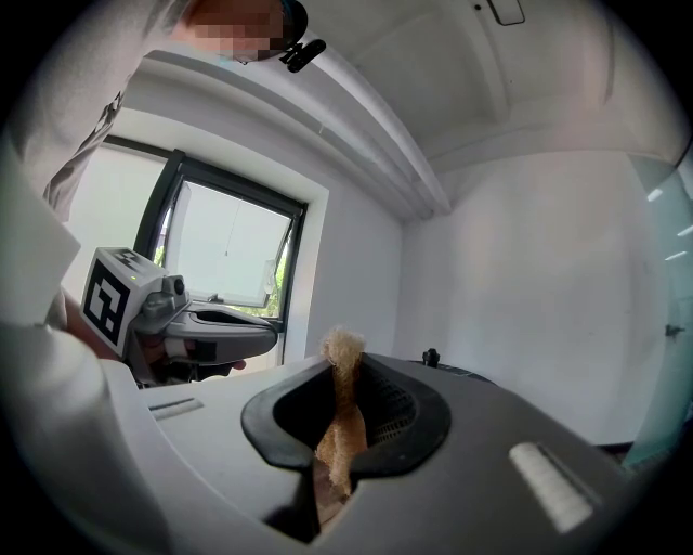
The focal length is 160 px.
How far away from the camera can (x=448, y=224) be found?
1387 mm

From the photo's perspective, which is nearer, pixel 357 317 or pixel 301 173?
pixel 301 173

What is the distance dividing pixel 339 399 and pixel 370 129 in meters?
1.728

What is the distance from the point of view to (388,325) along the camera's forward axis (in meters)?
1.508

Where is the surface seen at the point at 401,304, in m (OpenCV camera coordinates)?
(0.550, 0.312, 1.620)

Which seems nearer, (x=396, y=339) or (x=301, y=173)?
(x=301, y=173)

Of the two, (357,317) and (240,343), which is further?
(357,317)

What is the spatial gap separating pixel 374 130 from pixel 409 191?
2.162 feet

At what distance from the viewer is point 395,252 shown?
5.388 feet

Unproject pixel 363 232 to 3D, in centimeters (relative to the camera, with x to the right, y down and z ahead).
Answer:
(12.5, -32.7, 127.7)

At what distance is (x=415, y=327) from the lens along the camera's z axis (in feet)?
4.774

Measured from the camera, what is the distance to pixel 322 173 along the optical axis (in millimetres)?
979

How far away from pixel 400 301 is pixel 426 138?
221.6 centimetres

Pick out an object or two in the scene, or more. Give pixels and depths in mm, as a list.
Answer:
- thin fuzzy strip (341, 408): 89 mm

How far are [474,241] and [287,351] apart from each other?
169.1 cm

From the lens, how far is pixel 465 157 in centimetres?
132.9

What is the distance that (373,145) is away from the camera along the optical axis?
844 mm

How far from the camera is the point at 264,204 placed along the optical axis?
104.6 centimetres
